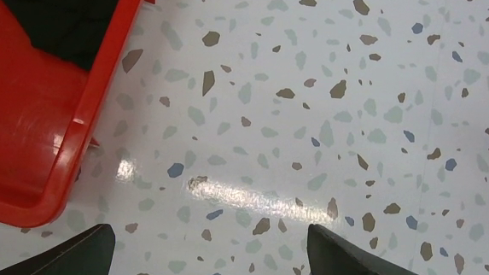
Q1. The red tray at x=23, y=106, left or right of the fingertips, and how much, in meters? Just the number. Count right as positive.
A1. -0.166

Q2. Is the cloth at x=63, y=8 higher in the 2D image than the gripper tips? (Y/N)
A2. Y

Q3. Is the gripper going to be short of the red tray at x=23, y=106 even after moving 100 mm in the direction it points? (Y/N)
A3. Y

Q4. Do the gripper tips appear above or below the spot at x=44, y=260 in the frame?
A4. above

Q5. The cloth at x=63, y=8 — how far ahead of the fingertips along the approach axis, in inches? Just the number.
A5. 8.0

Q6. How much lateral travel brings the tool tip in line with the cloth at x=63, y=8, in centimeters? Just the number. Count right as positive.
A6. -12.5

